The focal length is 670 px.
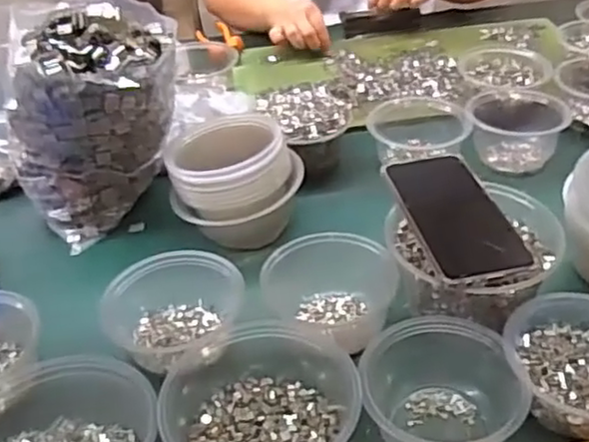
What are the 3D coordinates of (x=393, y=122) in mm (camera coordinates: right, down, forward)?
(118, -117, 776)

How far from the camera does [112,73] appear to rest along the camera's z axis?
619 millimetres

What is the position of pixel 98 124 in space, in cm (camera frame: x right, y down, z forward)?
(-18.6, -9.4, 64.4)

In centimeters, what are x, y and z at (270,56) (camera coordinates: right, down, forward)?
(-3.5, -25.3, 101.2)

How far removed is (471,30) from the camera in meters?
1.03

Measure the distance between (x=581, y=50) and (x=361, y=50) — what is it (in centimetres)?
31.9

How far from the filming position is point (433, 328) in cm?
49.1

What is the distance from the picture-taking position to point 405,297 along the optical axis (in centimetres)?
59.2

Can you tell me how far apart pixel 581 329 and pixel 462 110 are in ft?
1.03

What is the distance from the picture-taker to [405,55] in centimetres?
99.4

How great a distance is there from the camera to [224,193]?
0.66 meters

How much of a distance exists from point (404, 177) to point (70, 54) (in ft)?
1.05

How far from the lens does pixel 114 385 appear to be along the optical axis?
51.1 centimetres

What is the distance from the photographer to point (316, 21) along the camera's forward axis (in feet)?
3.23

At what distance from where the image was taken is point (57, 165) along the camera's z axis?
2.217ft

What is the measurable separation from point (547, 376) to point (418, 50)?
0.64m
